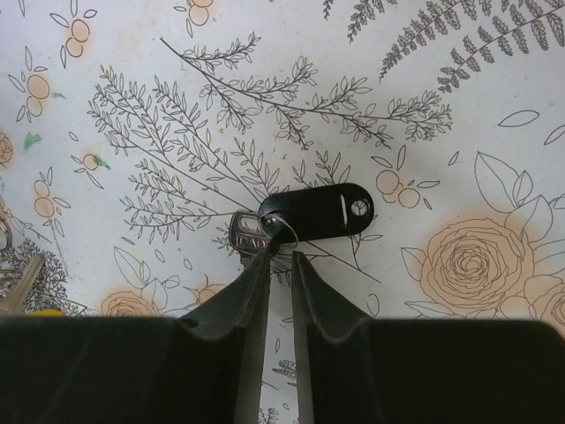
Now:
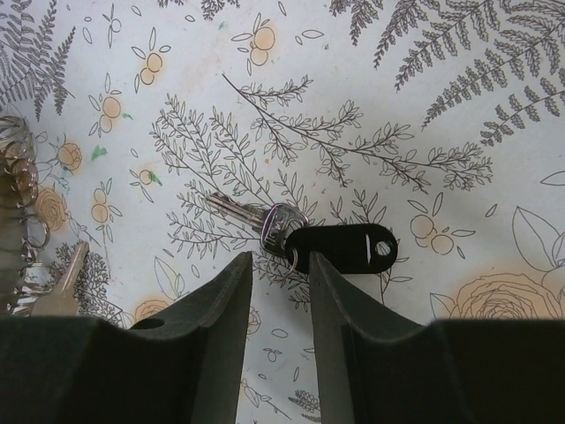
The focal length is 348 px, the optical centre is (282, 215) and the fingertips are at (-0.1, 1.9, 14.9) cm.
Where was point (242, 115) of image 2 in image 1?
[188, 83]
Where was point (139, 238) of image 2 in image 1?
[94, 228]
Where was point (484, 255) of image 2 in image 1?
[449, 204]
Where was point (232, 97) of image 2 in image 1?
[175, 64]
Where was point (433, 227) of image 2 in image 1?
[399, 181]
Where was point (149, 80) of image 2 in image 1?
[77, 52]
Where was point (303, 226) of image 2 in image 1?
[268, 195]
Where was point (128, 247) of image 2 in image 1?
[83, 240]
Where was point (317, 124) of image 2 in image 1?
[270, 85]
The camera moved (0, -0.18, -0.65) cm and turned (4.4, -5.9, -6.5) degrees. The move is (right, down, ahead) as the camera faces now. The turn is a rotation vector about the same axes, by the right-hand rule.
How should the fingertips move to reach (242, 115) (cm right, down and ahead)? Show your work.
Match in image 1: (188, 83)
Lens distortion: small
Corrected for the turn = (188, 83) rotated by (-4.4, 5.9, 6.5) degrees = (241, 108)
Shift in y = 108 - 115 = -7 px, too small to triangulate
Estimated depth: about 16.1 cm
Right of the camera = (x - centre x) * depth / focal length = (242 - 282) * 16.1 / 348 = -1.9 cm
Down from the camera = (y - centre y) * depth / focal length = (115 - 215) * 16.1 / 348 = -4.6 cm
Offset = (right, down, depth) - fingertips = (-1.9, -4.6, 16.1) - (-0.1, 1.9, 14.9) = (-1.8, -6.5, 1.2) cm
Between the fingers? no
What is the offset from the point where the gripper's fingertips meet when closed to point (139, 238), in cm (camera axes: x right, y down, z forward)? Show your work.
Match in image 1: (94, 228)
Lens distortion: small
Corrected for the turn = (94, 228) rotated by (-4.4, 5.9, 6.5) degrees = (136, 235)
Shift in x = 136 - 139 = -3 px, too small to triangulate
Estimated depth: about 19.4 cm
Right of the camera = (x - centre x) * depth / focal length = (139 - 282) * 19.4 / 348 = -8.0 cm
Down from the camera = (y - centre y) * depth / focal length = (238 - 215) * 19.4 / 348 = 1.3 cm
Offset = (right, down, depth) - fingertips = (-8.0, 1.3, 19.4) - (-0.1, 1.9, 14.9) = (-7.9, -0.6, 4.5) cm
Between the fingers? no
